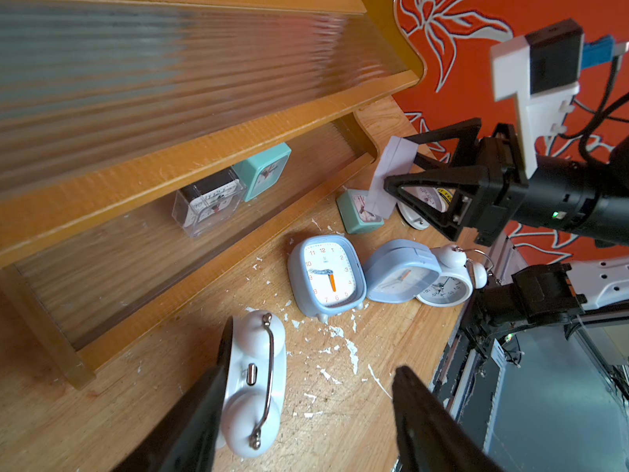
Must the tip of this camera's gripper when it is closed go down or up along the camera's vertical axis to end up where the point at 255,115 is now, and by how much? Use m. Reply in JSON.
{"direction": "up", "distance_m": 0.131}

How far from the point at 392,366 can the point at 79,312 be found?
353 mm

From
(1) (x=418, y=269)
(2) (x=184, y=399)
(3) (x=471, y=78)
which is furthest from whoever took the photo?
(3) (x=471, y=78)

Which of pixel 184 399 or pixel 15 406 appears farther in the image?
pixel 15 406

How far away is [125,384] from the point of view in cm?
21.2

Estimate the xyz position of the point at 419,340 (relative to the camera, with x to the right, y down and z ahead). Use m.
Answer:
(0.158, 0.147, 0.412)

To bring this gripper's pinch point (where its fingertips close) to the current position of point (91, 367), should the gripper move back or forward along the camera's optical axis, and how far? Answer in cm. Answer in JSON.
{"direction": "forward", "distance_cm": 8.7}

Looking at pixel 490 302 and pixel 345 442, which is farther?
pixel 490 302

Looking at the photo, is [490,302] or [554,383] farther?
[554,383]

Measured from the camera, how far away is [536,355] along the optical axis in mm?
582

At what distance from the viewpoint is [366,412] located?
32.1 centimetres

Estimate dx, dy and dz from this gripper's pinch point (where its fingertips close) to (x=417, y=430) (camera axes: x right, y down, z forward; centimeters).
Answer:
(3.0, -0.1, -2.7)

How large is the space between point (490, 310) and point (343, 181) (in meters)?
0.362

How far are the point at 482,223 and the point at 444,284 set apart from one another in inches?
7.32

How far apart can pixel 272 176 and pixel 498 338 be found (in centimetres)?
51.9

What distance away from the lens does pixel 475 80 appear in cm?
66.6

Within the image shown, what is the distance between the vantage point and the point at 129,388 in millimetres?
213

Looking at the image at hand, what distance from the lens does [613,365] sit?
0.784m

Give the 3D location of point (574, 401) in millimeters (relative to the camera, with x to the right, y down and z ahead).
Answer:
(553, 330, 594)

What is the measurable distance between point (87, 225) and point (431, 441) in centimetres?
14.2

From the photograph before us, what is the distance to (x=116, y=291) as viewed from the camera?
229 millimetres

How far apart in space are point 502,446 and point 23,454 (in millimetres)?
564

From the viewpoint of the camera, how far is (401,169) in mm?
298

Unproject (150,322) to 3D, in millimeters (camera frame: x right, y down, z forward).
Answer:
(-137, 67, 218)

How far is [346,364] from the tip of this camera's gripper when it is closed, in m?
0.256

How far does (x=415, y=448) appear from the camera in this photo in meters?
0.068

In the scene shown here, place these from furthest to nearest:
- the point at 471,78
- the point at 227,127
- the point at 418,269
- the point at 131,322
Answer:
the point at 471,78 → the point at 418,269 → the point at 131,322 → the point at 227,127
